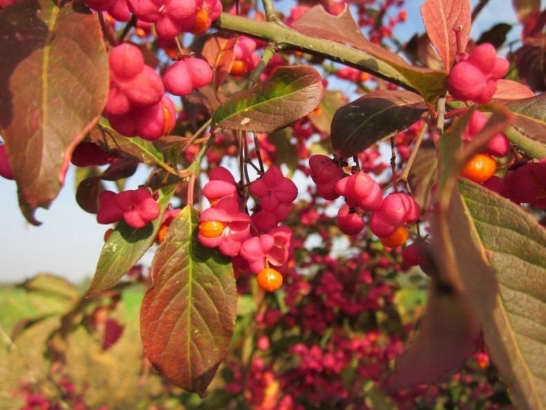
Longest side of the green leaf at (189,306) — how long? I need it in inches. Reply in plain English.
Probably 1.8 inches.
Could you tell me the width of the pink flower-like capsule at (131,81)? I need it in inches. Reply in plain English.
Close to 0.5 inches.
distance the red berry cluster at (239,223) and the pink flower-like capsule at (131,81)
I need it in inches. Reply in plain English.
Approximately 2.0 inches.
The pink flower-like capsule at (131,81) — depth? I need it in inches. Reply in plain English.
Roughly 5.9 inches from the viewpoint.
Let's figure out how wide the red berry cluster at (239,223) is. I need it in inches. Reply in plain English.
1.1 inches or so.
I need the actual distance from the green leaf at (189,306) to the thin stem at (311,46), not the on-screen one. I need it in inches. Reply in plain English.
Somewhere around 3.1 inches.
